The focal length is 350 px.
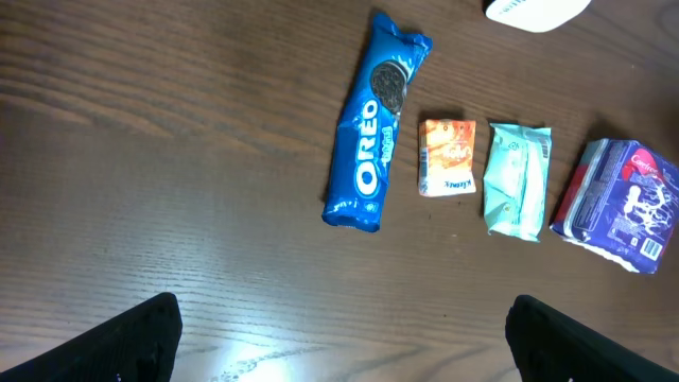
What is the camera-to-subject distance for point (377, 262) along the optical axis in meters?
0.35

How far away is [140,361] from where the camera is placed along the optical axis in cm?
8.0

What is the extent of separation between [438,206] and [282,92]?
0.646 feet

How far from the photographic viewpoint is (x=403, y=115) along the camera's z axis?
1.139 ft

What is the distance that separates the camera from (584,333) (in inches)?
2.74

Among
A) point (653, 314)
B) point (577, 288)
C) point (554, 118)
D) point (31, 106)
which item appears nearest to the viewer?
point (31, 106)

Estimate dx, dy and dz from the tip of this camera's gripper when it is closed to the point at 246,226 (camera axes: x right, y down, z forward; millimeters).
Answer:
(-86, -2, 219)

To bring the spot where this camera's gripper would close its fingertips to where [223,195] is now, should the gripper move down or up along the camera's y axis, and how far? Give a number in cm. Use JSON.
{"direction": "up", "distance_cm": 3.0}

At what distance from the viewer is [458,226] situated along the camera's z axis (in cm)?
37.7

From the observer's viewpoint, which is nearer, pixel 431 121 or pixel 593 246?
pixel 431 121

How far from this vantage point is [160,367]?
86mm

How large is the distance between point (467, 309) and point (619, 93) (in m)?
0.33

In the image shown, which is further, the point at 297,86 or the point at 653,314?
the point at 653,314

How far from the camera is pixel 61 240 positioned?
27.4 centimetres

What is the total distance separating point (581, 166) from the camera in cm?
40.4

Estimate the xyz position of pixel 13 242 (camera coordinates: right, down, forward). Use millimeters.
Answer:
(-256, 39, 265)

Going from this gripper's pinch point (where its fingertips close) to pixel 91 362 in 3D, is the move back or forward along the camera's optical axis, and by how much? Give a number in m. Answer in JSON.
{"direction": "back", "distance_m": 0.032}

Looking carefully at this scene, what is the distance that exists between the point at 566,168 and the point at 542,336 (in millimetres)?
406

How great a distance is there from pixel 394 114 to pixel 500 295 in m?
0.25

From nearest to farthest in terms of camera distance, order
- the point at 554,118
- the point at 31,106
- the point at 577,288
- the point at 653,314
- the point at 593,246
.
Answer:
the point at 31,106 → the point at 593,246 → the point at 554,118 → the point at 577,288 → the point at 653,314

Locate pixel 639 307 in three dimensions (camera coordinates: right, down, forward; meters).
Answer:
(0.409, 0.159, 0.470)

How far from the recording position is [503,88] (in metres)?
0.38

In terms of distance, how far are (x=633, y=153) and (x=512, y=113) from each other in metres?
0.13

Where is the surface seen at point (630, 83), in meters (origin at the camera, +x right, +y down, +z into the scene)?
(0.363, -0.137, 0.430)

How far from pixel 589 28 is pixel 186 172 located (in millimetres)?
475

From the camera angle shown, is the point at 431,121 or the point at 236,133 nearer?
the point at 236,133

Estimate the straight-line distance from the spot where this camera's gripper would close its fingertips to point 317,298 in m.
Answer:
0.26
